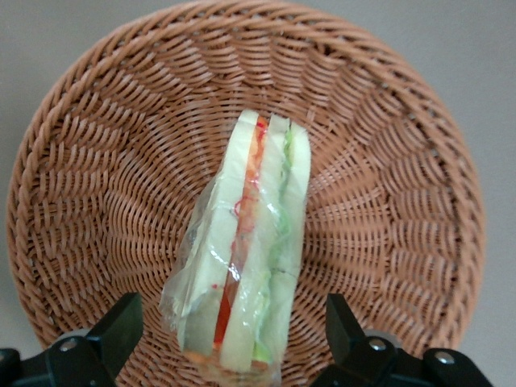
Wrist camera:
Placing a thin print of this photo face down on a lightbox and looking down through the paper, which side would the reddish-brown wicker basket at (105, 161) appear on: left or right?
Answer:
Right.
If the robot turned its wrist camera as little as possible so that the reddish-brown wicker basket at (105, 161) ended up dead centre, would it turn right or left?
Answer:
Left.
